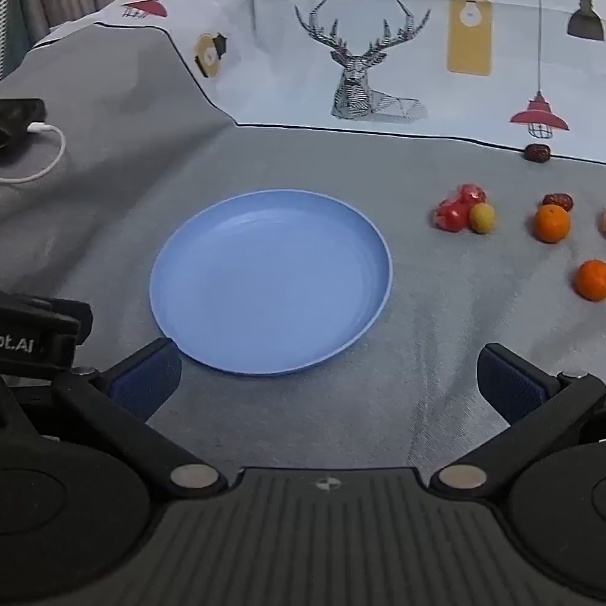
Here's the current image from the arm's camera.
- Please work out how wide the blue plate at pixel <271, 281> is.
a. 36.6 centimetres b. 68.1 centimetres c. 10.6 centimetres d. 19.7 centimetres
- d
- Order the small yellow-green fruit at pixel <481, 216> and the orange at pixel <593, 279> by distance to the camera: which is closest?
a. the small yellow-green fruit b. the orange
- b
